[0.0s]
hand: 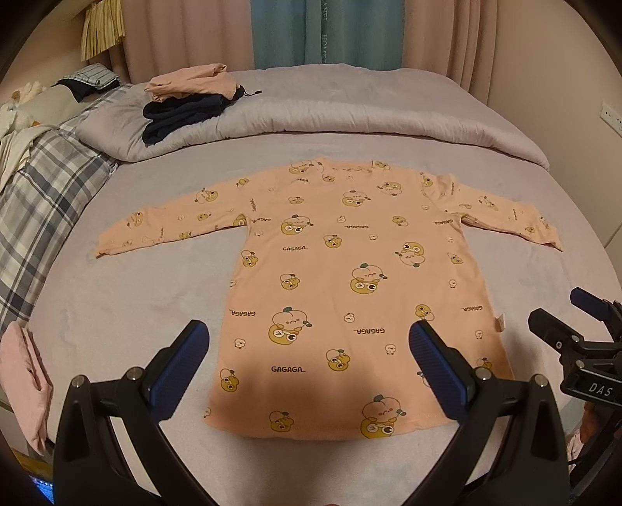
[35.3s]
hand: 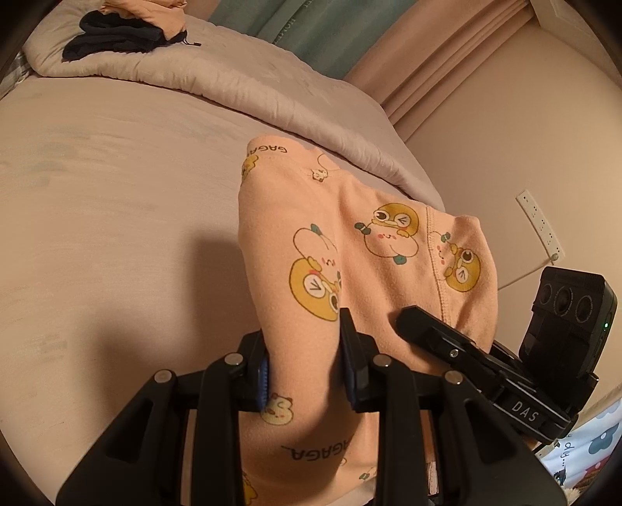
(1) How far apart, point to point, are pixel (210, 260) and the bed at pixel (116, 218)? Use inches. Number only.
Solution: 3.5
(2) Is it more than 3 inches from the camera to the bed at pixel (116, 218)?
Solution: yes
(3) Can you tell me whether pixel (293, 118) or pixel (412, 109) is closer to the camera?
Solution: pixel (293, 118)
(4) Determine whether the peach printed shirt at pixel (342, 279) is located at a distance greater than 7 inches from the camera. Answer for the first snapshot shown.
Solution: yes
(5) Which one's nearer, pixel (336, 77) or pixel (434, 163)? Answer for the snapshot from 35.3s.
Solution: pixel (336, 77)
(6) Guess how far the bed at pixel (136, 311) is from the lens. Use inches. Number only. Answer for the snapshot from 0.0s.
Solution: 10.7
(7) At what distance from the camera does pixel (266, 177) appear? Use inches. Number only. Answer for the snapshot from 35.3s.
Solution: 4.8
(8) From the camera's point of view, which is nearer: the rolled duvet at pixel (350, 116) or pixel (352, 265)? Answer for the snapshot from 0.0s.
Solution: pixel (352, 265)
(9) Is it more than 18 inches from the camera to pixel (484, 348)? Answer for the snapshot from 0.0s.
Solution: no
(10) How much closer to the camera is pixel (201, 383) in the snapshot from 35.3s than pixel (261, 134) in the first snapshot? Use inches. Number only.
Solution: 19.1
